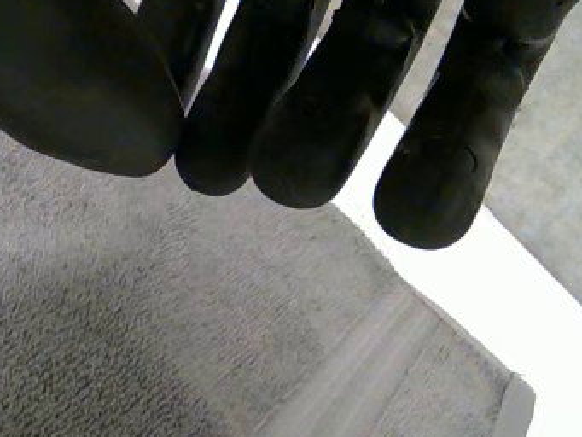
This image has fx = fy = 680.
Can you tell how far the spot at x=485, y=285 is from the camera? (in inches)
21.1 in.

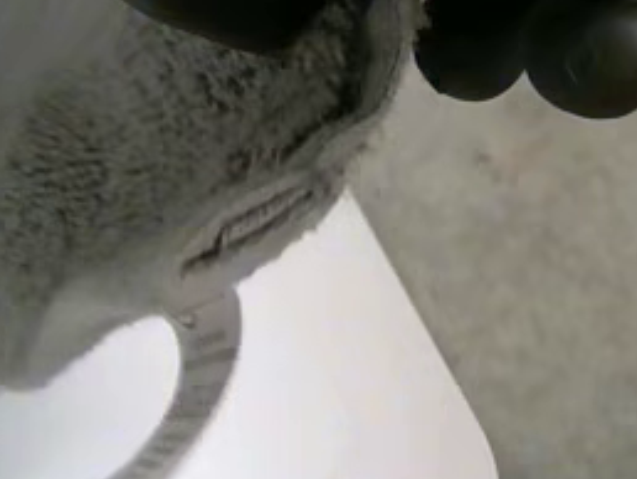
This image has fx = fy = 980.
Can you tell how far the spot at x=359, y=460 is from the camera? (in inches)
25.1 in.

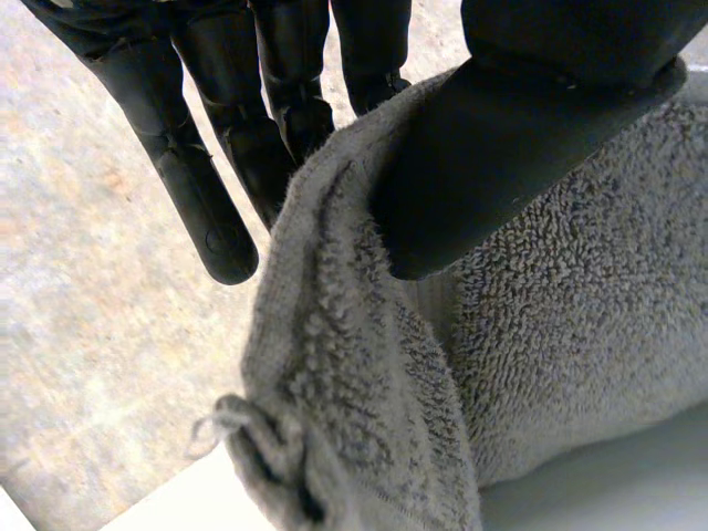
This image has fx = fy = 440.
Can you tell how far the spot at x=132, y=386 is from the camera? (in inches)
24.2 in.

